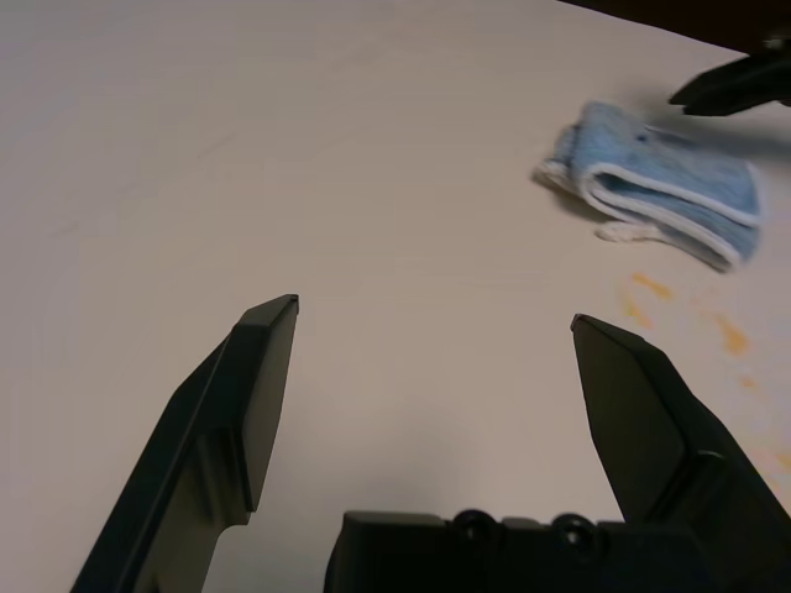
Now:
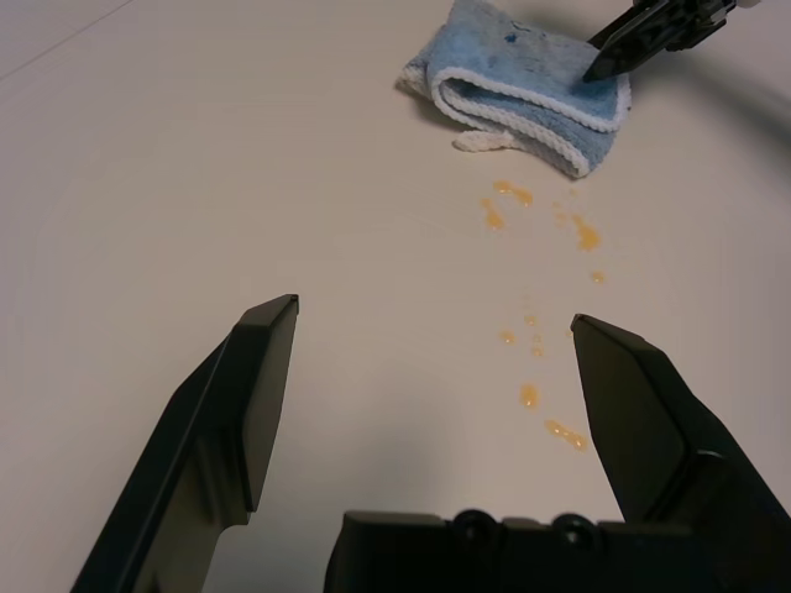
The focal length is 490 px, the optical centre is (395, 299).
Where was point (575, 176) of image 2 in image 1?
[724, 268]
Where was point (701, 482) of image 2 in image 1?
on the gripper
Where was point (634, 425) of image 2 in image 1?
on the gripper
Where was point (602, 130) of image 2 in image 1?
[750, 225]
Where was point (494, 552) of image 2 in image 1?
on the gripper
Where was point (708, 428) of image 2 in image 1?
on the gripper
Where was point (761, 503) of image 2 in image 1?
on the gripper
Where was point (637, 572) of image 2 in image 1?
on the gripper
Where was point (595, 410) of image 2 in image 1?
on the gripper
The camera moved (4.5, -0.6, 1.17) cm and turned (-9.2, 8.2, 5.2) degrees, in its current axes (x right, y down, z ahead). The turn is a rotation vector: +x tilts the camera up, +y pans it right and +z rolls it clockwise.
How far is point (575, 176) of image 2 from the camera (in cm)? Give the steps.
Match in image 1: (724, 268)
Lens distortion: small
With the camera's turn undone = (724, 268) rotated by (9.2, -8.2, -5.2) degrees = (630, 168)
Disparity in x = 630 - 575 = 55 px
Pixels from centre = 630 - 395 = 235 px
Depth = (focal length * move right - pixels from centre * move ahead) / disparity = (490 * 4.5 - 235 * 1.17) / 55 = (2205 - 274.95) / 55 = 1930.05 / 55 = 35.1 cm
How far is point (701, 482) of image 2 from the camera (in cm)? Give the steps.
Match in image 1: it moves with the camera, so can't triangulate
Depth ≈ 8.0 cm
